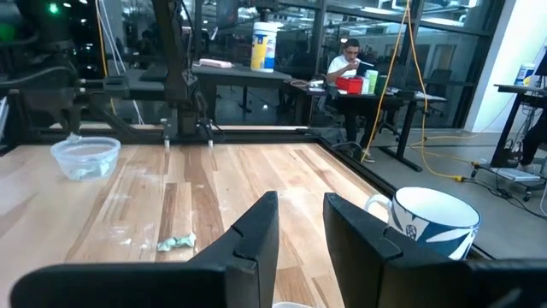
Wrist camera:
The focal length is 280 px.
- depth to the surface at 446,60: 4.101 m
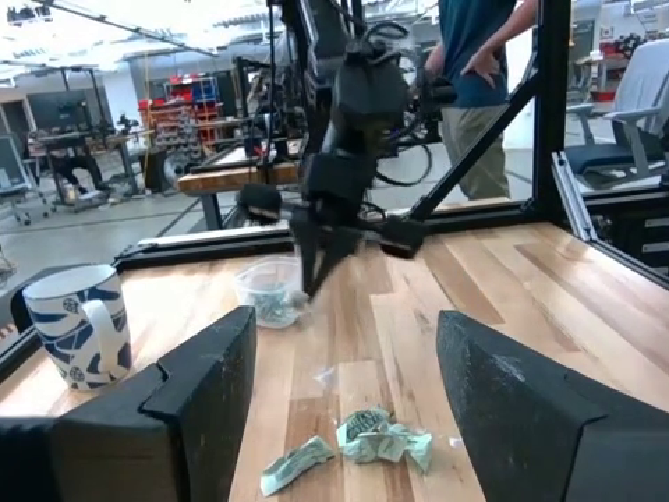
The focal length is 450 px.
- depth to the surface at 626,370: 0.378 m
